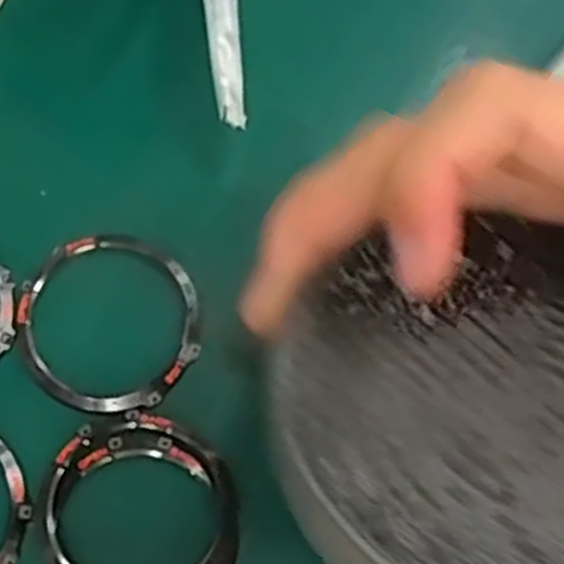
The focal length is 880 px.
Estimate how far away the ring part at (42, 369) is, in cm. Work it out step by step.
Opposite edges: (16, 324), (201, 324)
Actual size ≈ 4.8 cm
Size in the image = 201 - 16 = 185 px
Distance = focal length · actual size / size in the image = 880 · 4.8 / 185 = 22.8 cm
